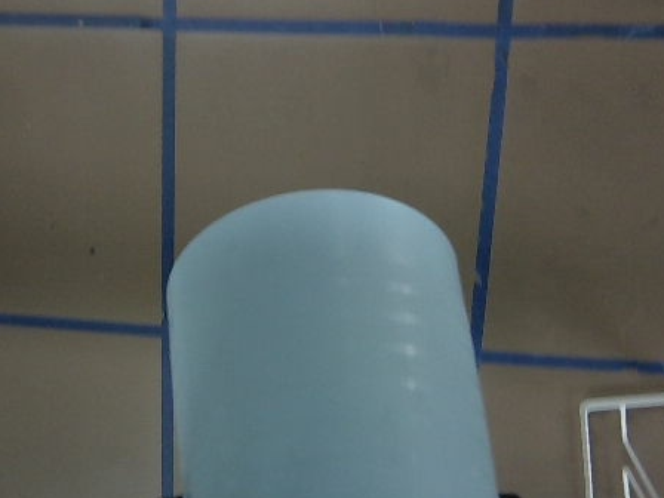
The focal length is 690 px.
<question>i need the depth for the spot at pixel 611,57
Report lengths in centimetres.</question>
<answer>49 centimetres.</answer>
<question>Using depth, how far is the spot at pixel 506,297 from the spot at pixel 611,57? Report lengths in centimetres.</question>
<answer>18 centimetres.</answer>
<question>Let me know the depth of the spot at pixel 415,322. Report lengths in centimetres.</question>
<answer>13 centimetres.</answer>
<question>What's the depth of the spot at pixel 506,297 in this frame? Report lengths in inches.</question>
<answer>20 inches.</answer>
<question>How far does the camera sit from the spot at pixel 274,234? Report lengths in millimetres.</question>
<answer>128 millimetres.</answer>
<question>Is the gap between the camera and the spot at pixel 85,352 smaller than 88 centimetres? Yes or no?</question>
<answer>Yes.</answer>
